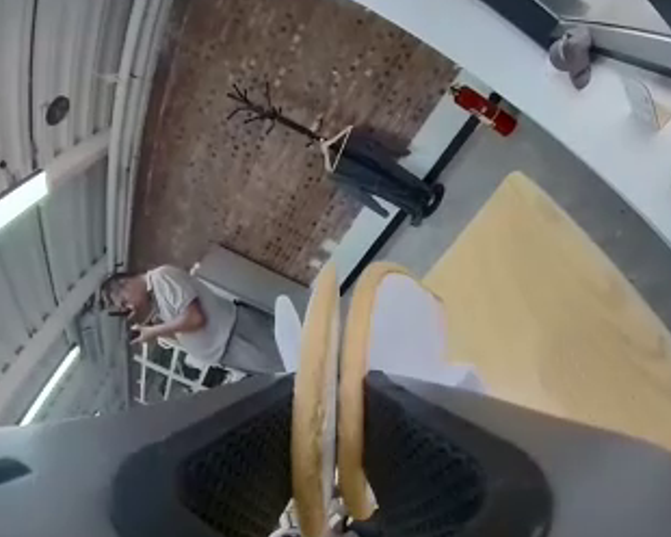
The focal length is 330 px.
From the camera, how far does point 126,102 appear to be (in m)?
2.193

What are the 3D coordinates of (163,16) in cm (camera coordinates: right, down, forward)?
(-137.7, -192.4, 193.6)

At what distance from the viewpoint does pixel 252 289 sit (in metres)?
3.299

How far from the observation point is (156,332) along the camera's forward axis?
1.702m

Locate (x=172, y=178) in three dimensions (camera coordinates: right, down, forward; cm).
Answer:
(-166.8, -87.4, 304.6)

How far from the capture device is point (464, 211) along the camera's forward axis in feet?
6.725

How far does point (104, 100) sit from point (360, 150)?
2.405 m

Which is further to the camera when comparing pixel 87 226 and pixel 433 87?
pixel 87 226

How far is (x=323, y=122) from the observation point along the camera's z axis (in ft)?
8.113

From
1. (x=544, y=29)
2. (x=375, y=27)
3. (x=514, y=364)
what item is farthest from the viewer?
(x=375, y=27)

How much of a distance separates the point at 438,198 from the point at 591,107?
1.723 metres

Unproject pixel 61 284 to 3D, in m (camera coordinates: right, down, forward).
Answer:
(-3.135, 0.288, 3.183)

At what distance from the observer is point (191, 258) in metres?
3.724

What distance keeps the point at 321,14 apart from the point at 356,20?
0.258 metres

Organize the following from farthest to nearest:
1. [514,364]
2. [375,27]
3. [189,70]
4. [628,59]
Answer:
[189,70] → [375,27] → [628,59] → [514,364]

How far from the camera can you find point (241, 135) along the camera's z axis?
2.652m

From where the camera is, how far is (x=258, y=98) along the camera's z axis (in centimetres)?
240.8

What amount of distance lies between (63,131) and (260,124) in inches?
66.75

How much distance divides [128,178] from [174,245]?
987 millimetres

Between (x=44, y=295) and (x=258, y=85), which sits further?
(x=44, y=295)

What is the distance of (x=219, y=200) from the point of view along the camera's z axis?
10.316ft

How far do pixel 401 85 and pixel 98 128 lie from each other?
2806 mm
